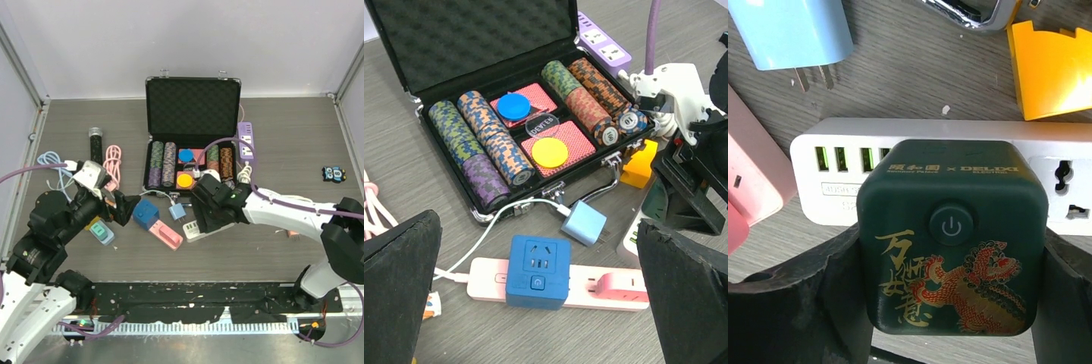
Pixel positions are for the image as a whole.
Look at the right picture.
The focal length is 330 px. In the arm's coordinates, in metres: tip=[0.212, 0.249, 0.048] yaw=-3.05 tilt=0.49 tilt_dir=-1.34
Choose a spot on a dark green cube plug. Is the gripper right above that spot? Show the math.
Dark green cube plug: pixel (951, 250)
Where the gripper would land: (953, 219)
Gap right in the image ≈ 0.005 m
Gap up in the image ≈ 0.017 m (measured in the arm's xy plane; from this camera angle, the point appears below the landing spot)
Image right, in the arm's axes = (cos(yaw), sin(yaw)) = (cos(-3.05), sin(-3.05)) = (-0.996, -0.091)
Image up, in the arm's axes = (-sin(yaw), cos(yaw)) = (0.091, -0.996)
Move = gap right · image right + gap up · image up = 0.005 · (-0.996, -0.091) + 0.017 · (0.091, -0.996) = (-0.003, -0.017) m
Goal = tip + move = (0.212, 0.249) + (-0.003, -0.017) = (0.209, 0.232) m
Distance to move = √((-0.003)² + (-0.017)²) = 0.017 m
Lined up (within 0.02 m)? 0.017 < 0.02, so yes
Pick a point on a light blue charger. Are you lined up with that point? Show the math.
Light blue charger: pixel (788, 30)
Where the gripper would land: (953, 219)
Gap right in the image ≈ -0.066 m
Gap up in the image ≈ 0.078 m
Image right, in the arm's axes = (cos(yaw), sin(yaw)) = (cos(-3.05), sin(-3.05)) = (-0.996, -0.091)
Image up, in the arm's axes = (-sin(yaw), cos(yaw)) = (0.091, -0.996)
Move = gap right · image right + gap up · image up = -0.066 · (-0.996, -0.091) + 0.078 · (0.091, -0.996) = (0.073, -0.072) m
Goal = tip + move = (0.212, 0.249) + (0.073, -0.072) = (0.285, 0.177) m
Distance to move = √(0.073² + (-0.072)²) = 0.103 m
Lined up (within 0.02 m)? 0.103 ≥ 0.02, so no
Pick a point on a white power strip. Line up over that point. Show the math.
White power strip: pixel (1084, 179)
Where the gripper would land: (953, 219)
Gap right in the image ≈ 0.060 m
Gap up in the image ≈ 0.017 m
Image right, in the arm's axes = (cos(yaw), sin(yaw)) = (cos(-3.05), sin(-3.05)) = (-0.996, -0.091)
Image up, in the arm's axes = (-sin(yaw), cos(yaw)) = (0.091, -0.996)
Move = gap right · image right + gap up · image up = 0.060 · (-0.996, -0.091) + 0.017 · (0.091, -0.996) = (-0.058, -0.022) m
Goal = tip + move = (0.212, 0.249) + (-0.058, -0.022) = (0.154, 0.227) m
Distance to move = √((-0.058)² + (-0.022)²) = 0.062 m
Lined up before the move (within 0.02 m)? 0.062 ≥ 0.02, so no
